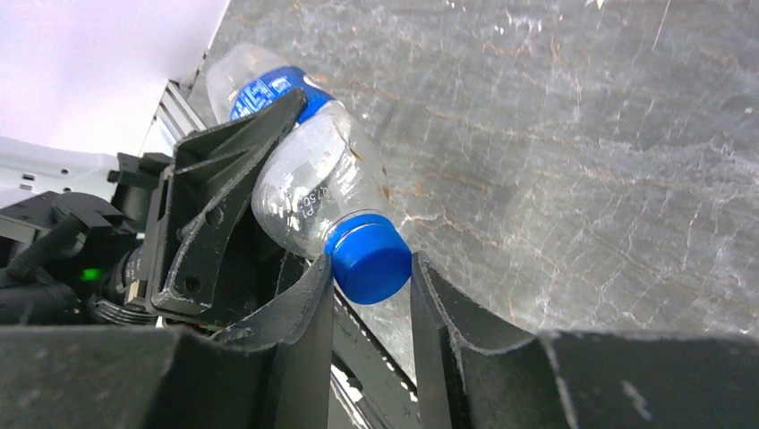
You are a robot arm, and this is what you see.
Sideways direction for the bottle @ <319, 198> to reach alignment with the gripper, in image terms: right.
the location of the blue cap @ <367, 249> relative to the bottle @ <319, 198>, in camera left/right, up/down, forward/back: 2.0 centimeters to the right, 1.9 centimeters down and 2.9 centimeters back
